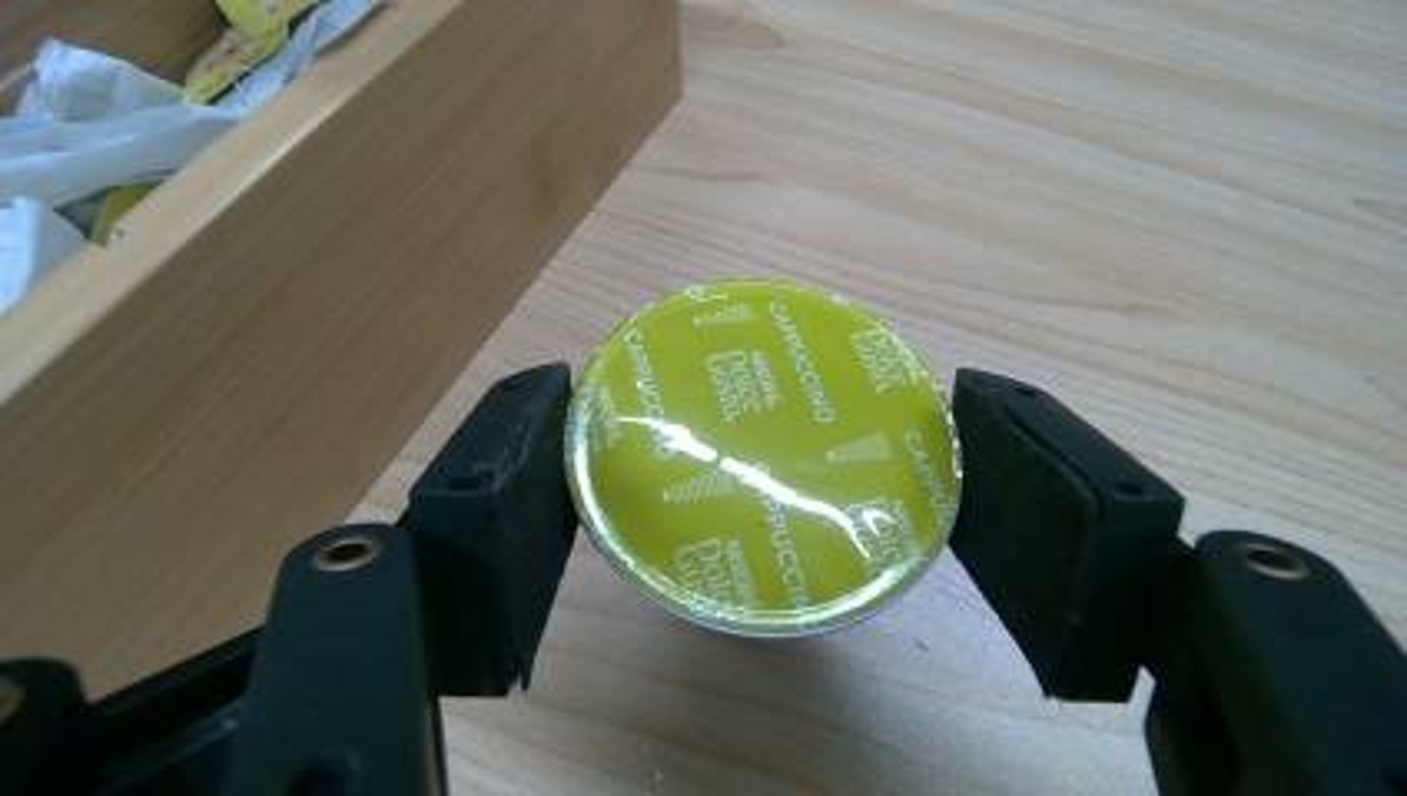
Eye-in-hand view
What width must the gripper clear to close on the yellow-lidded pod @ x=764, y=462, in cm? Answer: 4.5 centimetres
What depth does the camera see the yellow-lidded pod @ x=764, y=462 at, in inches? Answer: 3.2 inches
